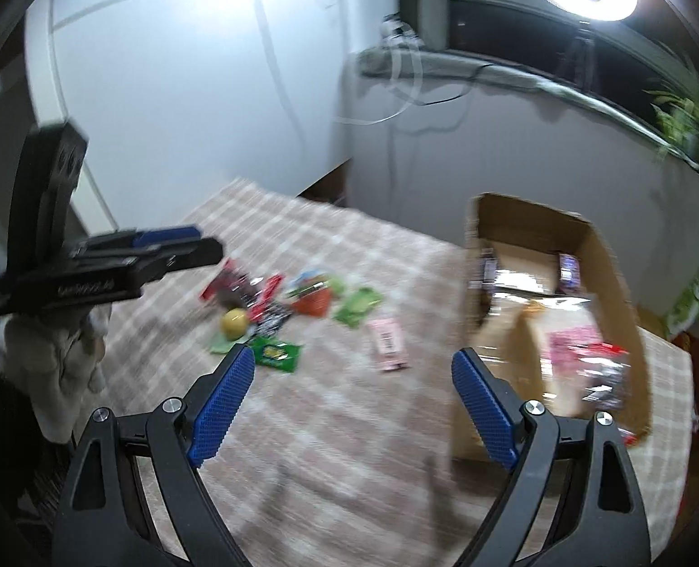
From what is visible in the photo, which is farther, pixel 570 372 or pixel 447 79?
pixel 447 79

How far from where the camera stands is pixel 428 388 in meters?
0.195

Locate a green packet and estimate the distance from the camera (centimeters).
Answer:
(277, 355), 21.3 centimeters

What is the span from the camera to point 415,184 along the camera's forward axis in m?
0.677

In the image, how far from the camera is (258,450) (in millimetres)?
167

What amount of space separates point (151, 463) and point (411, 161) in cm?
74.0

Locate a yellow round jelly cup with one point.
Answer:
[234, 324]

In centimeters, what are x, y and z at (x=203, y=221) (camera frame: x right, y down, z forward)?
(-20.8, -8.7, 35.2)

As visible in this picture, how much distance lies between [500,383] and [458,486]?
0.121 metres

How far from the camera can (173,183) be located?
340 millimetres

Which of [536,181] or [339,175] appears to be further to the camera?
[339,175]

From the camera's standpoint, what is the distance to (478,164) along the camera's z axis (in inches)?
21.39

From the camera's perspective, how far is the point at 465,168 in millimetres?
569

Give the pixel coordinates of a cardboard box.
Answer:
(616, 277)

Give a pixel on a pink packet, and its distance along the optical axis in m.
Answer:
(388, 344), 0.218 m

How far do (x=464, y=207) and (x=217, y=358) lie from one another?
2.094 feet

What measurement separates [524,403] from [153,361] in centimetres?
28.3

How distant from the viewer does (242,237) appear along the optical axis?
323mm

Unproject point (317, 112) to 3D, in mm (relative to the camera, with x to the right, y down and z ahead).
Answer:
(-72, -384, 541)

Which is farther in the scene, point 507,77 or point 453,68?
point 453,68

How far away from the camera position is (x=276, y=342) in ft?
0.725
